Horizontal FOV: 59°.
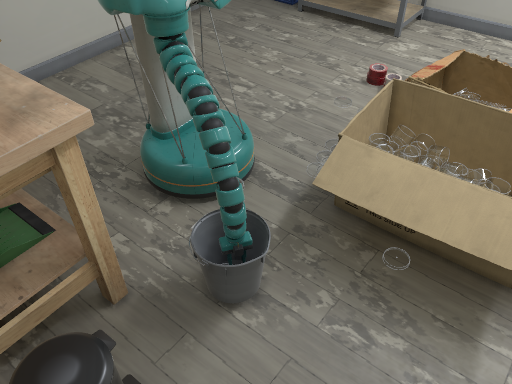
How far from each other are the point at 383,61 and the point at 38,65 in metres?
2.277

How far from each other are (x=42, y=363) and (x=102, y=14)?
2.678 metres

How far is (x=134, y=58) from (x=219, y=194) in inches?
83.20

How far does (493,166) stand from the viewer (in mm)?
2077

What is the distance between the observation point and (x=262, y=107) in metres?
2.703

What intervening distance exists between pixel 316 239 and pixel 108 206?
0.954m

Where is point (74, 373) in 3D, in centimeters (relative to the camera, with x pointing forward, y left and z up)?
(109.8, 43.7, -43.7)

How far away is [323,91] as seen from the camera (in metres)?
2.832

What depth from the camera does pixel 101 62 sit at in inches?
124.36

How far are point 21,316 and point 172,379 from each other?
0.509m

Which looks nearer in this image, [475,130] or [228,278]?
[228,278]

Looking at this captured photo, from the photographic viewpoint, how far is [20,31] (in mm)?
2762

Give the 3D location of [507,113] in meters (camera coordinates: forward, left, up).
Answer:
(1.925, -1.061, 0.331)

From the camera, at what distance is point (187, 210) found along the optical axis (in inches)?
81.26

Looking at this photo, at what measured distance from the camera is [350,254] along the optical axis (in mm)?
1863

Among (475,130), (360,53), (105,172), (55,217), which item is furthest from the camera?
(360,53)

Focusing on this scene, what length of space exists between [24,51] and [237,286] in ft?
7.215

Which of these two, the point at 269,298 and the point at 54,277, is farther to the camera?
the point at 269,298

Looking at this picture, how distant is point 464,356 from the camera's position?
5.020 ft

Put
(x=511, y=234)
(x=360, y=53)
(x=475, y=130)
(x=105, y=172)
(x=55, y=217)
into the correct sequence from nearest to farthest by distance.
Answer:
(x=511, y=234) < (x=55, y=217) < (x=475, y=130) < (x=105, y=172) < (x=360, y=53)

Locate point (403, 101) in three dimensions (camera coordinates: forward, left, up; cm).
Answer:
(218.2, -70.5, 43.3)

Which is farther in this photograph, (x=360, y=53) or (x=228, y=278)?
(x=360, y=53)

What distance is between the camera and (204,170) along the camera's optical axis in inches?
78.86
